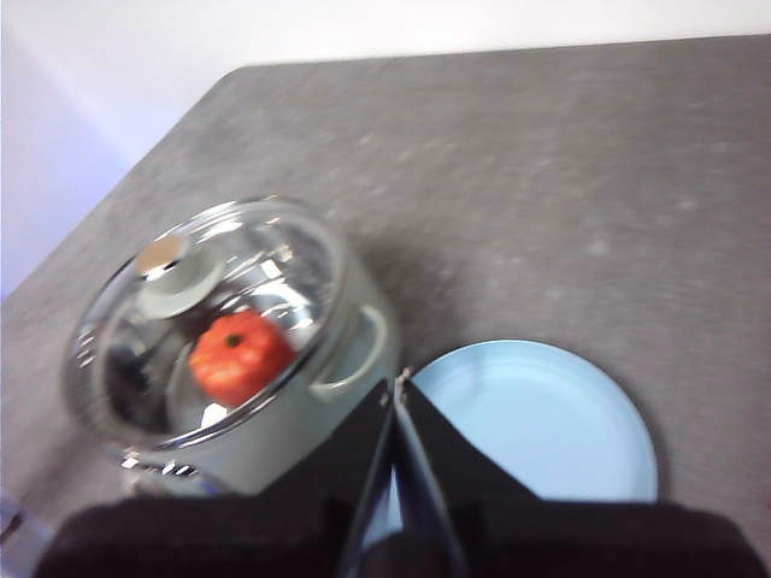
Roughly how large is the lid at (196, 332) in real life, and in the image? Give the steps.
Physical size ~ 22.8 cm
Edges: (97, 432), (314, 215)
Apparent size = sqrt((314 - 97)**2 + (432 - 215)**2) = 307 px
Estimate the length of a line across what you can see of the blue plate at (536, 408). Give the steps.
Physical size ~ 17.7 cm
Edges: (458, 349), (655, 497)
Apparent size = sqrt((655 - 458)**2 + (497 - 349)**2) = 246 px
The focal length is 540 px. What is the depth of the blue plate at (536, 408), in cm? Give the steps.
Distance from the camera = focal length * physical size / apparent size = 540 * 17.7 / 246 = 38.9 cm
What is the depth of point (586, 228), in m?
0.524
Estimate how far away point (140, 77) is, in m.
1.220
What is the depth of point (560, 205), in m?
0.552
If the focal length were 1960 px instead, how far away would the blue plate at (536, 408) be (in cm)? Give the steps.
Distance from the camera = focal length * physical size / apparent size = 1960 * 17.7 / 246 = 141.0 cm
